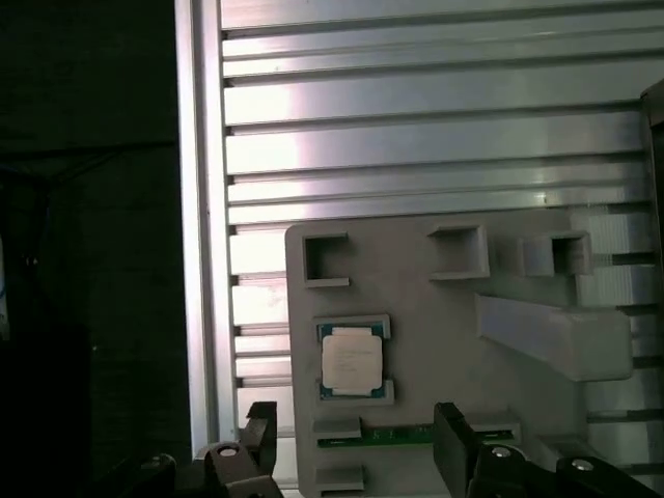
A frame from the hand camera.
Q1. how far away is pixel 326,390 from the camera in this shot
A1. 299 mm.

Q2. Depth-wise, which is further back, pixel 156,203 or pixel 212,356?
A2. Pixel 156,203.

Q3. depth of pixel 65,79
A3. 1205 mm.

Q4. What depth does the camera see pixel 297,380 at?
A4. 312 mm.

